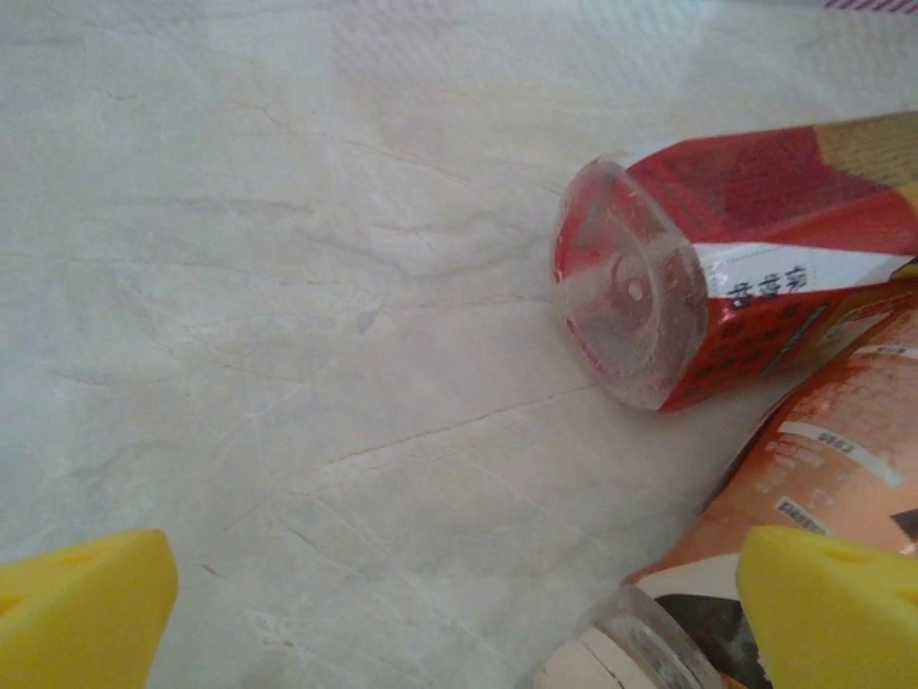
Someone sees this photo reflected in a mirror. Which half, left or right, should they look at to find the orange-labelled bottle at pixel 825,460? left
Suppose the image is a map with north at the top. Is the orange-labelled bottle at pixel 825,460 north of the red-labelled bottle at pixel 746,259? no
